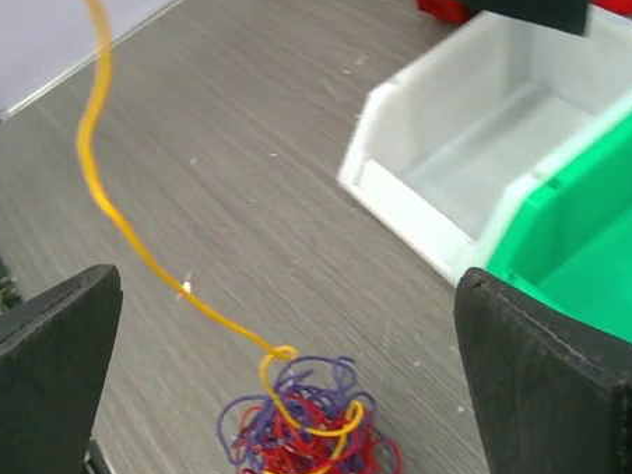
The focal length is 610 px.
* **lens-to-white bin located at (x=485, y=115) distance:** 44.3cm
* **lateral correction for the white bin:** Right
